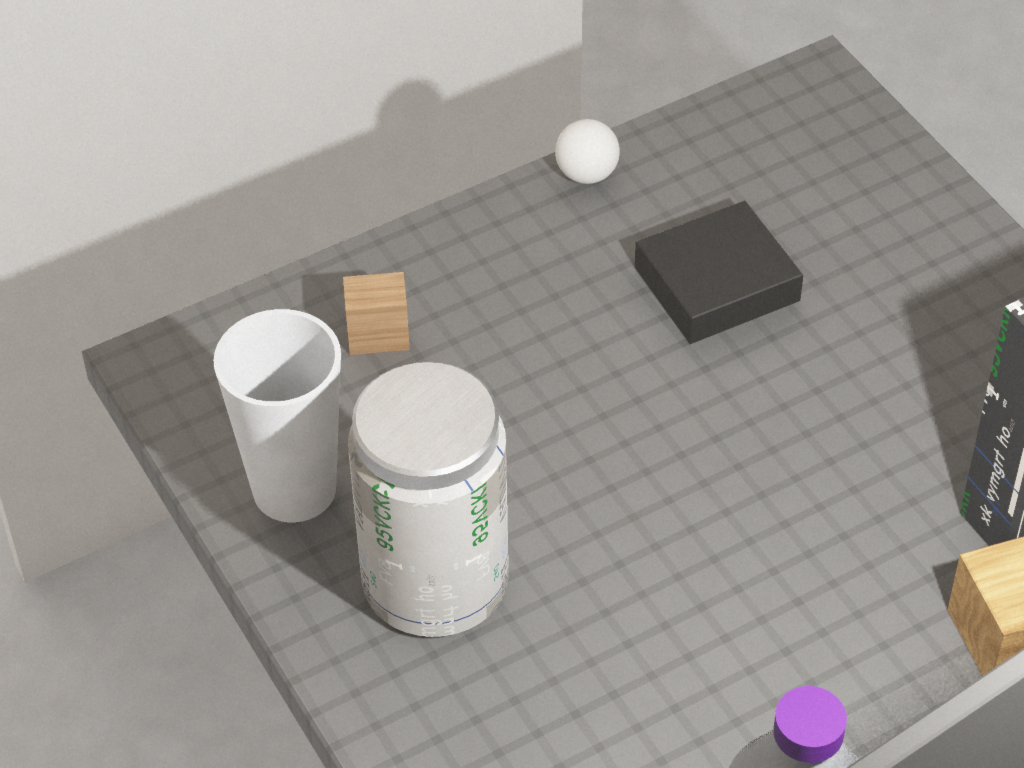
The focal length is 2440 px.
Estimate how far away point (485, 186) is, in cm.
152.1
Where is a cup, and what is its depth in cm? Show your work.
Position in the image: (288, 430)
Edge pixels: (229, 415), (338, 415)
Apparent size = 338 - 229 = 109 px
Actual size: about 5.8 cm
Depth = focal length * actual size / apparent size = 2440 * 5.8 / 109 = 129.8 cm
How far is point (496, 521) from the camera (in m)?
1.254
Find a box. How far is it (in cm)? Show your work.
Position in the image: (718, 271)
Edge pixels: (655, 296), (780, 246)
Apparent size = sqrt((780 - 655)^2 + (296 - 246)^2) = 135 px
Actual size: about 8.1 cm
Depth = focal length * actual size / apparent size = 2440 * 8.1 / 135 = 146.4 cm
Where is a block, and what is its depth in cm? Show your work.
Position in the image: (376, 313)
Edge pixels: (373, 274), (379, 351)
Apparent size = sqrt((379 - 373)^2 + (351 - 274)^2) = 77 px
Actual size: about 4.6 cm
Depth = focal length * actual size / apparent size = 2440 * 4.6 / 77 = 145.8 cm
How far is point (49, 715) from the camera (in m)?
2.027
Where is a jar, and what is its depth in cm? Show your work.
Position in the image: (430, 498)
Edge pixels: (354, 501), (506, 497)
Apparent size = sqrt((506 - 354)^2 + (501 - 497)^2) = 152 px
Actual size: about 7.8 cm
Depth = focal length * actual size / apparent size = 2440 * 7.8 / 152 = 125.2 cm
